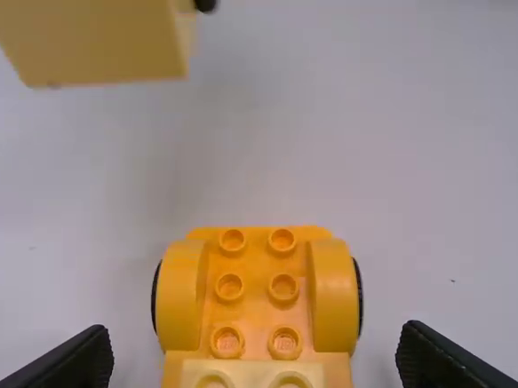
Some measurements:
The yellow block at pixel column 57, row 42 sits 8.1cm from the gripper's fingertips.
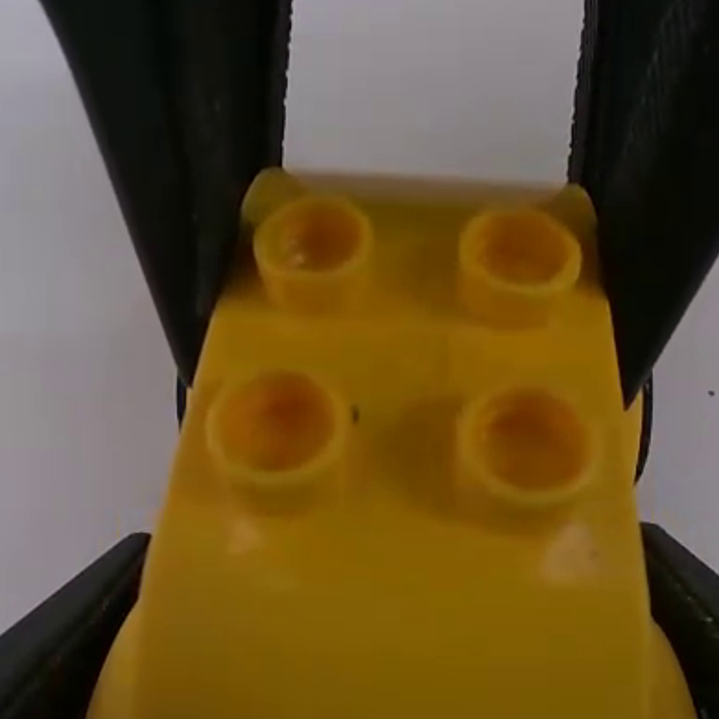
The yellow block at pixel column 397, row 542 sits 4.5cm from the gripper's fingertips.
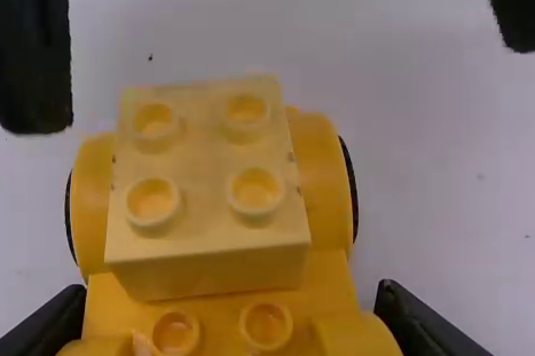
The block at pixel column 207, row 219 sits 3.1cm from the gripper's fingertips.
